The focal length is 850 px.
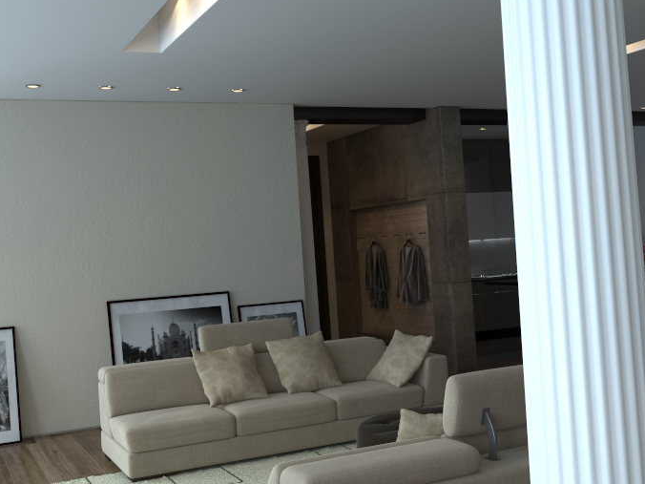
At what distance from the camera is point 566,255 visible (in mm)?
1108

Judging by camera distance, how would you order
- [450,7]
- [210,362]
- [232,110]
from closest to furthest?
1. [450,7]
2. [210,362]
3. [232,110]

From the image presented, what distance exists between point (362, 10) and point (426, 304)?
5301 mm

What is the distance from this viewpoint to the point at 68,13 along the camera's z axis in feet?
16.5

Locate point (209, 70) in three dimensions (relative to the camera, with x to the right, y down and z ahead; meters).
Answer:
(-0.92, -1.39, 6.83)

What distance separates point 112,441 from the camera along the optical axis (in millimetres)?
6156

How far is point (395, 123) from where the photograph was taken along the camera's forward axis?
987 cm

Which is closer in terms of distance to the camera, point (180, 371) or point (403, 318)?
point (180, 371)

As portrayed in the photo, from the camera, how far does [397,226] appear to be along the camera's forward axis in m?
10.6

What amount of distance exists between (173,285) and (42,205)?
1.41 m

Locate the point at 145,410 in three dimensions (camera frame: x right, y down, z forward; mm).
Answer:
(-1299, 1231, 6228)

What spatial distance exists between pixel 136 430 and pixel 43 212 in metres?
2.74

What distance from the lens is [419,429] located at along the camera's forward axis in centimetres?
363

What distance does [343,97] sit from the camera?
8.51 m

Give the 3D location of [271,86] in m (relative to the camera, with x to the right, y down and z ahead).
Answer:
(-0.46, -1.42, 7.67)

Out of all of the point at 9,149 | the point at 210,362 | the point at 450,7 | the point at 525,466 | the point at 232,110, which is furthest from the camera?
the point at 232,110

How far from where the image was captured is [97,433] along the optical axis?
24.5 ft

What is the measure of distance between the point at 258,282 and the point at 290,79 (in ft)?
6.97

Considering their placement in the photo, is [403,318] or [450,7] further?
[403,318]

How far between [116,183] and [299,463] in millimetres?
5128

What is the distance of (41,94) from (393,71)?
3092 millimetres

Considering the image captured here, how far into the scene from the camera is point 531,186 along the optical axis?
1139 mm
